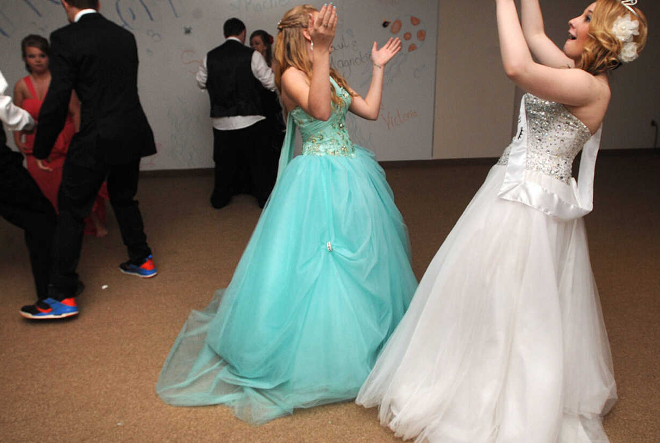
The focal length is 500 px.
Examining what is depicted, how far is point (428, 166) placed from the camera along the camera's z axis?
5.98 metres

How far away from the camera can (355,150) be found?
2.10 m

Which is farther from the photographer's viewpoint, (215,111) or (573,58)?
(215,111)

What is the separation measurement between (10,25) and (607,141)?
706 cm

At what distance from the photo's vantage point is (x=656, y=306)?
102 inches

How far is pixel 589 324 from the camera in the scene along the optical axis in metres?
1.68

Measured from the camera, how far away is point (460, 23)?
18.4 ft

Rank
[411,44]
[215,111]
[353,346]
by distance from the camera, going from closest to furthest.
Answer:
[353,346], [215,111], [411,44]

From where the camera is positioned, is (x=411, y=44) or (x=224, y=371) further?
(x=411, y=44)

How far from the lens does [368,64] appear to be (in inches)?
217

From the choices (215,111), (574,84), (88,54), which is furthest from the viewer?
(215,111)

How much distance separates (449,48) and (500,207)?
461 centimetres

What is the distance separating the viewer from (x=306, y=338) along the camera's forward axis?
5.91 feet

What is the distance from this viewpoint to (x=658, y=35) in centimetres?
650

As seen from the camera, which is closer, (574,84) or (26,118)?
(574,84)

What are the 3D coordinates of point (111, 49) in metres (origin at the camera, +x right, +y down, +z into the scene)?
(-1.01, -0.79, 2.27)

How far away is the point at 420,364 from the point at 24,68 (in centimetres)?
502

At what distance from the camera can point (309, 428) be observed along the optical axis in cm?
172

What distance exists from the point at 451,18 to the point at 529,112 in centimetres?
454

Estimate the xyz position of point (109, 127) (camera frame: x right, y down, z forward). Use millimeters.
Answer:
(-1044, -444, 2338)

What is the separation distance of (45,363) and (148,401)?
1.85 ft

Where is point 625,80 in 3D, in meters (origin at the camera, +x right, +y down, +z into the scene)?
(3.81, -1.82, 6.51)

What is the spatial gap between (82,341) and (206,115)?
3.48 meters
